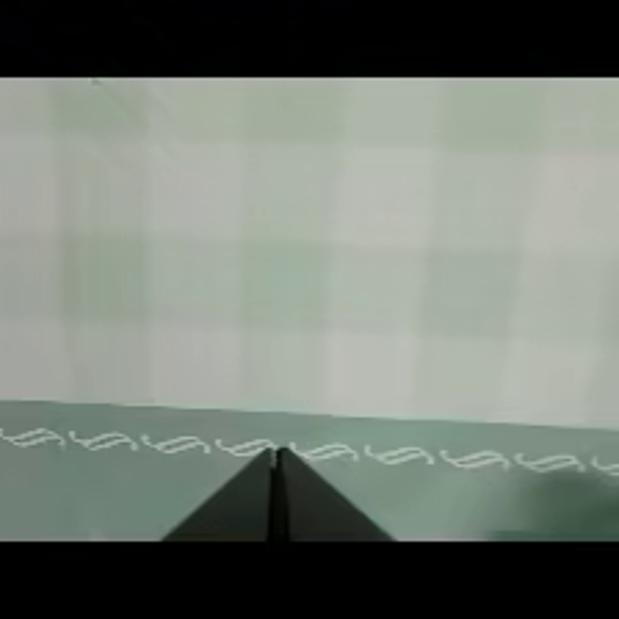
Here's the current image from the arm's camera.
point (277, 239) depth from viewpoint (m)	0.290
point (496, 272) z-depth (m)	0.290
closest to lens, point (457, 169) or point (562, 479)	point (457, 169)
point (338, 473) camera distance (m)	0.325
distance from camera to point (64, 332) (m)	0.310
